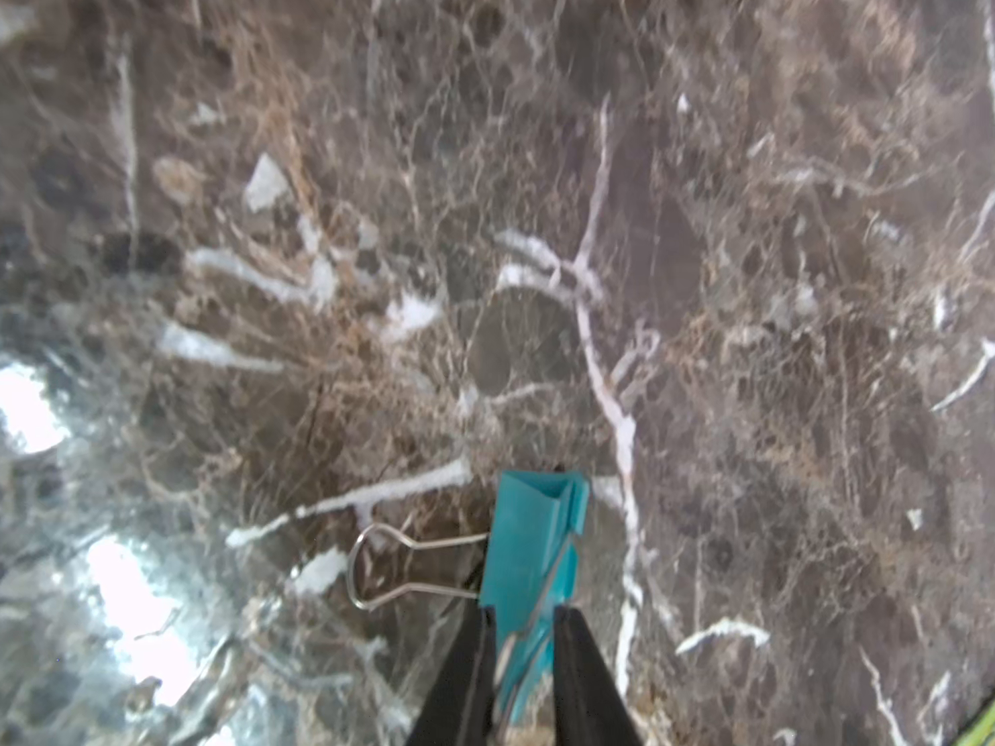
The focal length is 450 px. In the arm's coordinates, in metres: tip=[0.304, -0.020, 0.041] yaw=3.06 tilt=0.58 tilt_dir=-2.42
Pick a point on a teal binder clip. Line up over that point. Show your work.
Teal binder clip: pixel (541, 502)
Where the gripper would land: (497, 595)
Gap right in the image ≈ 0.010 m
Gap up in the image ≈ 0.021 m
Image right, in the arm's axes = (cos(yaw), sin(yaw)) = (cos(3.06), sin(3.06)) = (-0.997, 0.082)
Image up, in the arm's axes = (-sin(yaw), cos(yaw)) = (-0.082, -0.997)
Move = gap right * image right + gap up * image up = 0.010 * (-0.997, 0.082) + 0.021 * (-0.082, -0.997) = (-0.012, -0.020) m
Target = tip + move = (0.304, -0.020) + (-0.012, -0.020) = (0.292, -0.040) m
Length of the move = sqrt((-0.012)^2 + (-0.020)^2) = 0.023 m
Already lined up (within 0.02 m)? 0.023 >= 0.02, so no
